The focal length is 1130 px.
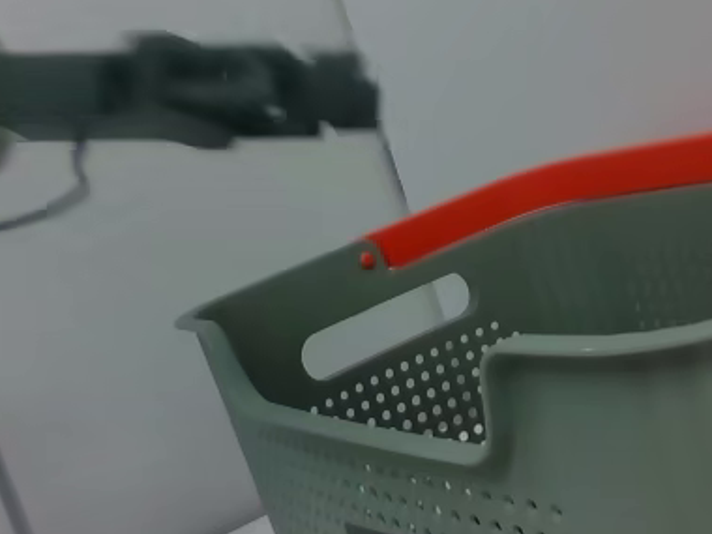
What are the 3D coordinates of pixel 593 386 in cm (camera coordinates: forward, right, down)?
(28.9, 5.9, 3.0)

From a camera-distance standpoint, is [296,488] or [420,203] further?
[420,203]

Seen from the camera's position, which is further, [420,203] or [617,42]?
[420,203]

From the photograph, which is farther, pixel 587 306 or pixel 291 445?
pixel 587 306

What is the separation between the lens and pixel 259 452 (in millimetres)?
511

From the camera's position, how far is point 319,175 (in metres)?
0.85

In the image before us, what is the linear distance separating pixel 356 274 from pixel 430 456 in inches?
10.64

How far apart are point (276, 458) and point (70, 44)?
0.40 m

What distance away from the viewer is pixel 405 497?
397 millimetres

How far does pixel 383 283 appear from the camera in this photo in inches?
24.62

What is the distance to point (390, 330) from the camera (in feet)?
2.92

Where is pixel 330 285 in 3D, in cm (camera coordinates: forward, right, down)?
(61.0, -1.4, 1.0)

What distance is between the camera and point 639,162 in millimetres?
601

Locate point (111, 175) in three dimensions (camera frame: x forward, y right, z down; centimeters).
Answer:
(78.7, -17.1, -6.4)

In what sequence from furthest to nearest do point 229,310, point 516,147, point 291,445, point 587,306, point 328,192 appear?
point 328,192
point 516,147
point 587,306
point 229,310
point 291,445

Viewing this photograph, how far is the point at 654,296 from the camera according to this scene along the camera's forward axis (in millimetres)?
620

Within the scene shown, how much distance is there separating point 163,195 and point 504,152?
0.24m

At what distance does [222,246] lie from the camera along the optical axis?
32.34 inches

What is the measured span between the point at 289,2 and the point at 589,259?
12.78 inches

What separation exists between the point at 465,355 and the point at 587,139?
0.15 metres

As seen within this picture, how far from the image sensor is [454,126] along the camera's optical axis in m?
0.79

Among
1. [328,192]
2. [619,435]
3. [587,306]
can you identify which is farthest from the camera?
[328,192]

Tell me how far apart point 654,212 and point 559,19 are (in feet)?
0.47
